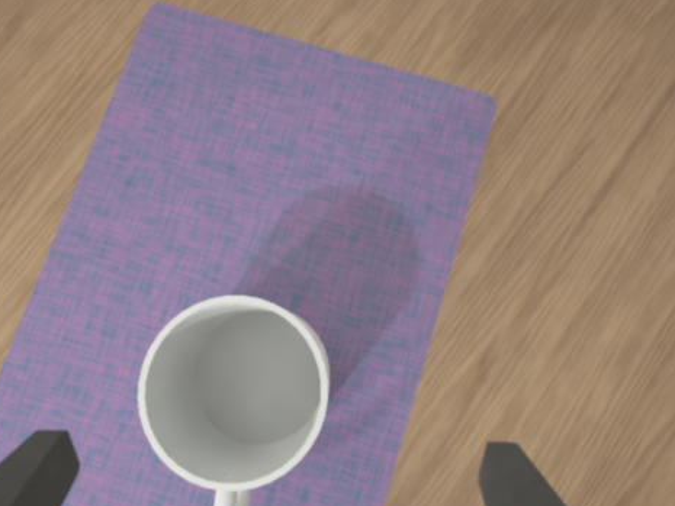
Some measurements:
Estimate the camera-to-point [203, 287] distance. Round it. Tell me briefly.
I'd say 29 cm.
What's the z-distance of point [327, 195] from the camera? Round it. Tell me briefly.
Roughly 30 cm from the viewpoint.
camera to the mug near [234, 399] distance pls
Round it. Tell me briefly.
Depth: 28 cm.
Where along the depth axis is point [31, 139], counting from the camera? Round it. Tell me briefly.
Depth: 31 cm.
